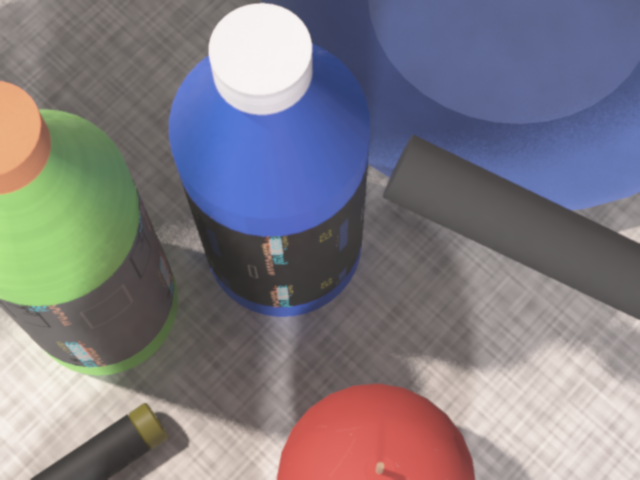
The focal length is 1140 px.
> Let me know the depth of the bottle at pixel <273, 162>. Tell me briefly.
Around 35.5 cm.
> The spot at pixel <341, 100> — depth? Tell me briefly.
36.5 cm or so.
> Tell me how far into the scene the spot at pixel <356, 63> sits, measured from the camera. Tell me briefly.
The depth is 50.9 cm.
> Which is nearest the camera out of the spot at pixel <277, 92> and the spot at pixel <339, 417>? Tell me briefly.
Pretty sure it's the spot at pixel <277, 92>.
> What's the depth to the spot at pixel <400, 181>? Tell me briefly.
34.6 cm or so.
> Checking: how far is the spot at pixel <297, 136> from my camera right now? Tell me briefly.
Looks like 35.2 cm.
